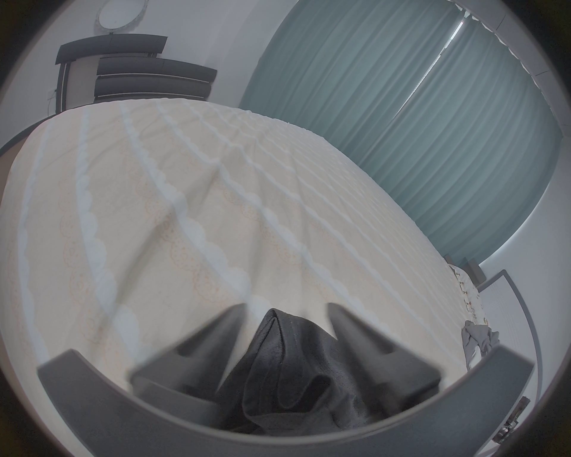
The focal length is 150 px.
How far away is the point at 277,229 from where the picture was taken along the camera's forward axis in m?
0.17

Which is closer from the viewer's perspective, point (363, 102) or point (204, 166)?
point (204, 166)

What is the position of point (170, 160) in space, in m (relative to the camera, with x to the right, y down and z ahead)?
(-0.136, -0.082, 0.149)

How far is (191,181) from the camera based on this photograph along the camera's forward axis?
0.461 feet

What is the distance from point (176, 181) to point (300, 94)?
1.74m

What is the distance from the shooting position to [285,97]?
1330mm

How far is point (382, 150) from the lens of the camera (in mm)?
1101

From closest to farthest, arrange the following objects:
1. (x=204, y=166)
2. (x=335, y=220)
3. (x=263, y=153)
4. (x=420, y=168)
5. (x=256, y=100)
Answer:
(x=204, y=166)
(x=335, y=220)
(x=263, y=153)
(x=420, y=168)
(x=256, y=100)

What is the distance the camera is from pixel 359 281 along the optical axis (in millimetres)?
180

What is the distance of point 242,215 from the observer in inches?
5.98

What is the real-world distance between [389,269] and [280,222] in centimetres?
22.1

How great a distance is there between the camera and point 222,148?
21.2cm

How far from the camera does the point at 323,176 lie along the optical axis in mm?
371

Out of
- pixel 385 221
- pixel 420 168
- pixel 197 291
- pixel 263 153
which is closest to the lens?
pixel 197 291

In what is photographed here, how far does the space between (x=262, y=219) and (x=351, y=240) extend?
0.15m

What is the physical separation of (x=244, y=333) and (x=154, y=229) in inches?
3.69

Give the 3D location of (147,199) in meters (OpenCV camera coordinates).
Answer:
(-0.116, -0.025, 0.103)

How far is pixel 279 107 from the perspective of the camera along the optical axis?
4.641 ft

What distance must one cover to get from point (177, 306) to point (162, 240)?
48 millimetres

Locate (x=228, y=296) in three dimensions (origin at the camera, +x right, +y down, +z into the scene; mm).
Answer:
(-39, 48, 99)

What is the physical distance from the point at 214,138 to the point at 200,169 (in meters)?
0.11

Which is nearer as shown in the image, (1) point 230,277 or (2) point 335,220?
(1) point 230,277

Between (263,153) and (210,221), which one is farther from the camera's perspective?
(263,153)
